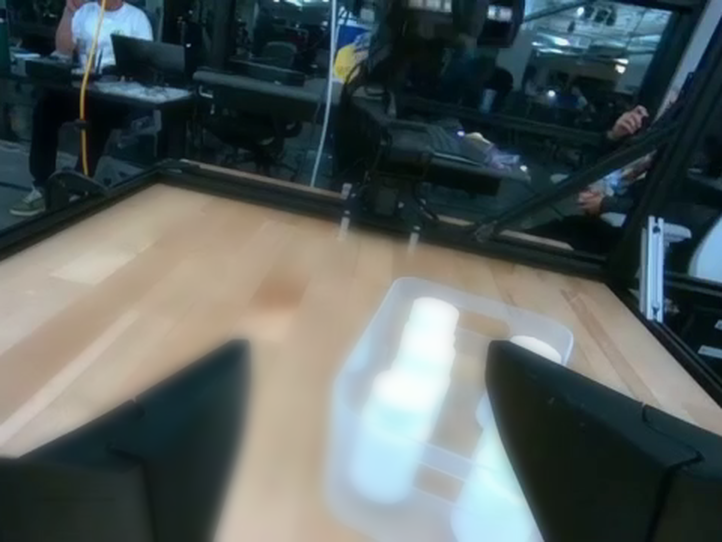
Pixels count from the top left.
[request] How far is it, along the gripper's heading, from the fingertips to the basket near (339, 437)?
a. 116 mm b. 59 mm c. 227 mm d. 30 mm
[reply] a
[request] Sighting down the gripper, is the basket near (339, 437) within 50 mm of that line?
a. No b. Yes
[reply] a
